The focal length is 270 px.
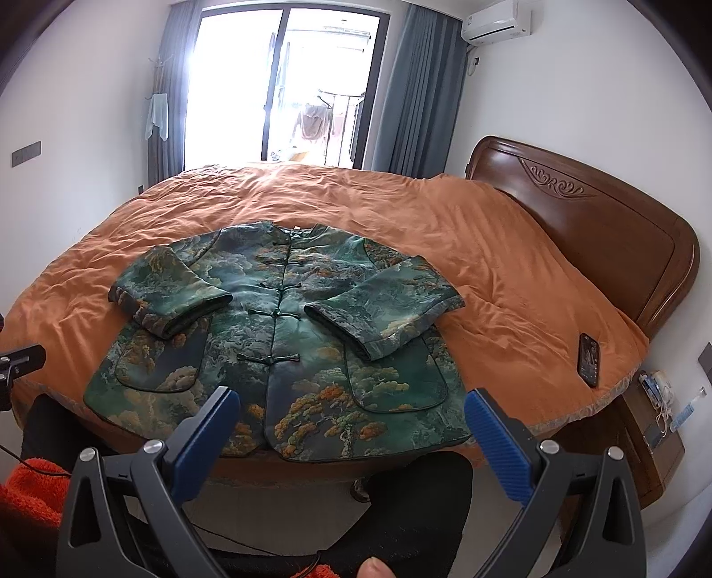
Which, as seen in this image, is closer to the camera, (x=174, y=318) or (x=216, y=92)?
(x=174, y=318)

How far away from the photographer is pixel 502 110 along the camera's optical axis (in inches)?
56.78

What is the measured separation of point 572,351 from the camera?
529mm

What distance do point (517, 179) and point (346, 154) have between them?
192.9cm

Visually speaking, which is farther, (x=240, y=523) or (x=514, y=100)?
(x=514, y=100)

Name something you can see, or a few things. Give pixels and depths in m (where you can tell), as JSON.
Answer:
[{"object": "bedside table", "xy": [654, 427]}, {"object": "wooden headboard", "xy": [600, 231]}, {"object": "black phone", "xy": [588, 359]}, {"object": "balcony door", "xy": [285, 89], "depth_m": 2.128}, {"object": "bed cover", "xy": [489, 266], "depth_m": 0.805}]

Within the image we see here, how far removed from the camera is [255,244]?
63.1cm

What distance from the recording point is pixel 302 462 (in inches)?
10.69

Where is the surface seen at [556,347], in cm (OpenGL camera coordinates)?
(50.5, -9.9, -52.2)

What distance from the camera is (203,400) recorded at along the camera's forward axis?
292mm

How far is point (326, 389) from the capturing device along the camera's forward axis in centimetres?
33.4

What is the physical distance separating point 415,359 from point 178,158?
2911 millimetres

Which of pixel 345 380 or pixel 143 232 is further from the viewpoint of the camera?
pixel 143 232

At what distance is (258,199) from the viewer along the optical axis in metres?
0.94

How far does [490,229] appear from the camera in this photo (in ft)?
3.33

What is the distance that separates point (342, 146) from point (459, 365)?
2876mm

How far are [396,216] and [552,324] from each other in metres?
0.69

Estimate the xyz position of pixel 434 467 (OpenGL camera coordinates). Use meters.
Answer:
(0.114, -0.213, -0.308)
